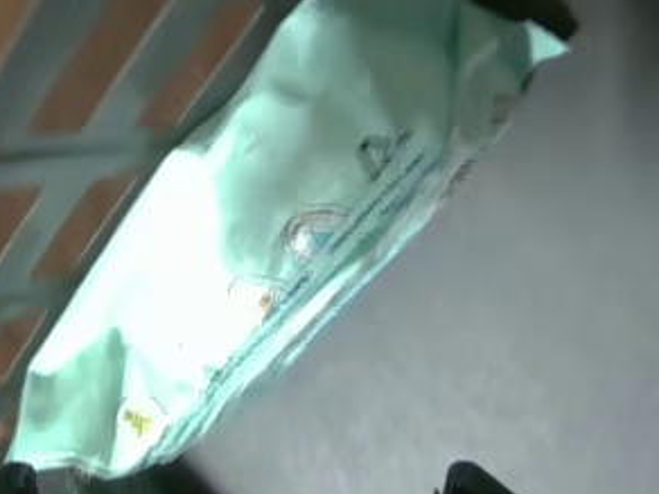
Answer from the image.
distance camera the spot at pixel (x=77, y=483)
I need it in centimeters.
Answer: 20.4 cm
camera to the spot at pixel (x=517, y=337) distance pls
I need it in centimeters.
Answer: 18.3 cm
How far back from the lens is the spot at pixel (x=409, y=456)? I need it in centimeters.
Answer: 19.4 cm
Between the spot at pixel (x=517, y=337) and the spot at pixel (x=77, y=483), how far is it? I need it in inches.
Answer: 5.0 in
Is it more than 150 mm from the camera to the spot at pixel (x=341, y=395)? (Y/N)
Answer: Y
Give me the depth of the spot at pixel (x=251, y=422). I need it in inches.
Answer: 8.1 in
